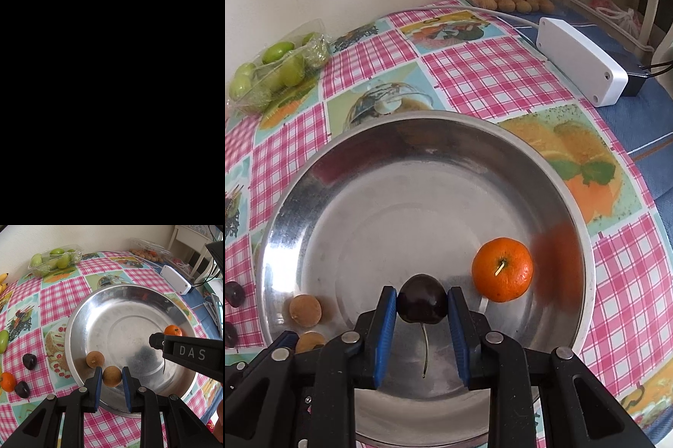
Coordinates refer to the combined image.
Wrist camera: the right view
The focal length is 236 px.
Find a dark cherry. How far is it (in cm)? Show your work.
Position in the image: (422, 298)
Opposite edges: (422, 273), (422, 324)
Apparent size = 324 - 273 = 51 px
Real size ≈ 2.7 cm
Depth = focal length · real size / apparent size = 236 · 2.7 / 51 = 12.5 cm
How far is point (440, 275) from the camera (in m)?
0.157
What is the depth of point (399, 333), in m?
0.153
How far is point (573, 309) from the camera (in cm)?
10.6
